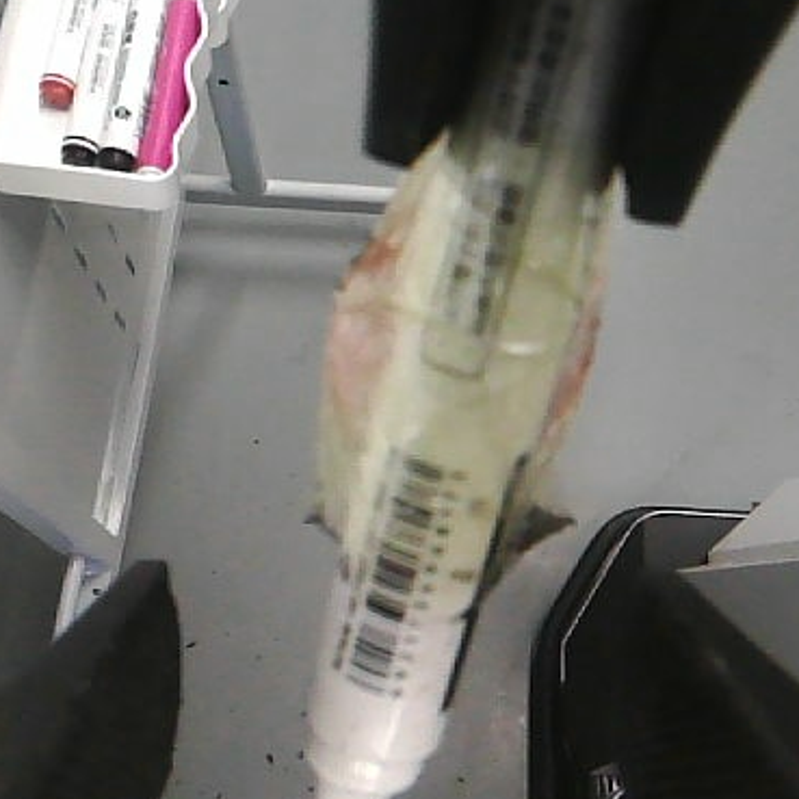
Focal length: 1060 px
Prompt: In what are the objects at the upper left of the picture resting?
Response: In a white tray

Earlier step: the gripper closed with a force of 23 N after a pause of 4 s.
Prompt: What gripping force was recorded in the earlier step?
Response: The recorded gripping force was 23 N.

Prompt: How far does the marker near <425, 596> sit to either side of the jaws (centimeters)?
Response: It comes to 0.2 centimeters to the right.

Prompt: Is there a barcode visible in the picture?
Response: Yes, a barcode is visible in the picture.

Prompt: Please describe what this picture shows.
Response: The picture shows a white, pen-like object with a barcode near black gripper fingers, overlapped by a blurry, translucent yellowish shape, with a white tray of markers at the upper left and a grey surface behind.

